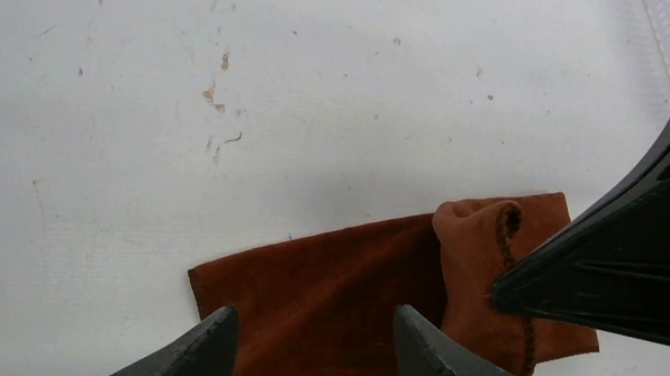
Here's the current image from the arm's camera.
L/R offset from the jaws to the brown towel at pixel <315, 297>: left by 0.4 in
the brown towel at pixel <315, 297> forward distance from tips along the tool axis: 4.4 in
